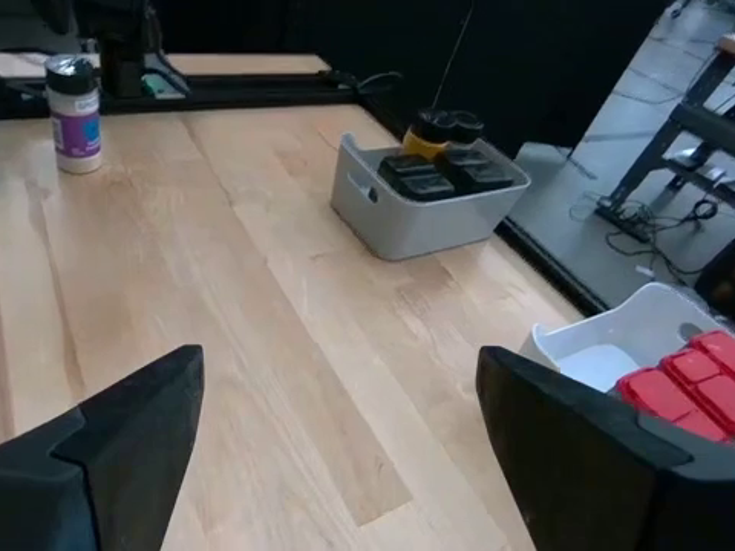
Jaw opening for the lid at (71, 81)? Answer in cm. Somewhere near 4.2 cm.
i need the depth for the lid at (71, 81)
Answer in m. It's 0.474 m away.
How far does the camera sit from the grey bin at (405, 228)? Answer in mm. It's about 499 mm away.
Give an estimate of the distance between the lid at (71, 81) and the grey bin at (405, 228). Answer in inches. It's about 14.0 in.
